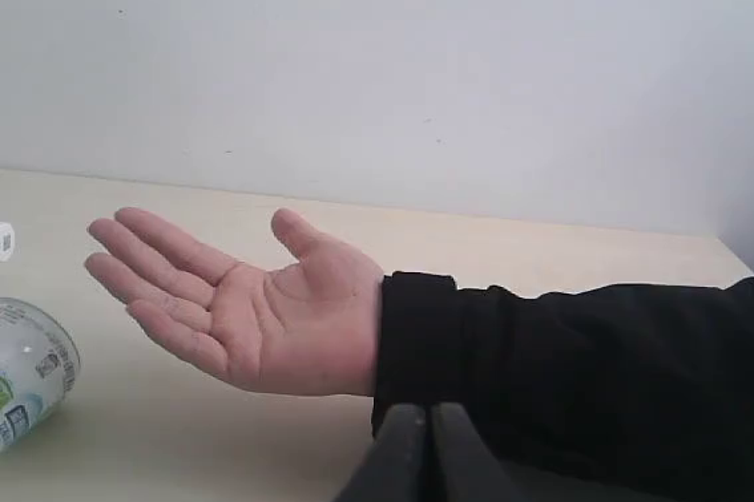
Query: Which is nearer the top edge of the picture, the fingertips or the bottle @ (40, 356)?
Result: the bottle @ (40, 356)
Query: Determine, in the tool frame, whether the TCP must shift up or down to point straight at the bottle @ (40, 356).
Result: down
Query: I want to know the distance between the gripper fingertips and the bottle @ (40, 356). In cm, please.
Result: 29.9 cm
